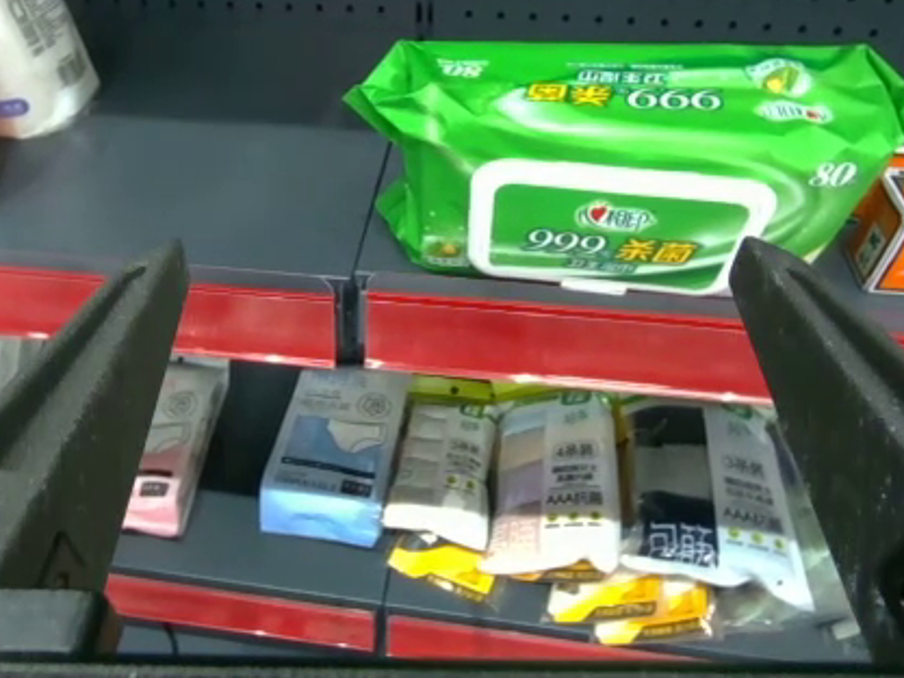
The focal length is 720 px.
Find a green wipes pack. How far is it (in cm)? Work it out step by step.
Location: (608, 157)
Endpoints: (405, 166), (878, 171)
Span in pixels = sqrt((878 - 405)^2 + (171 - 166)^2) = 473 px
Physical span ≈ 17.4 cm
Depth = focal length * physical span / span in pixels = 720 * 17.4 / 473 = 26.5 cm
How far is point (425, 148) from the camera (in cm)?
28.3
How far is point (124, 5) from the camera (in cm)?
56.1
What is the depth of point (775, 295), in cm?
11.5
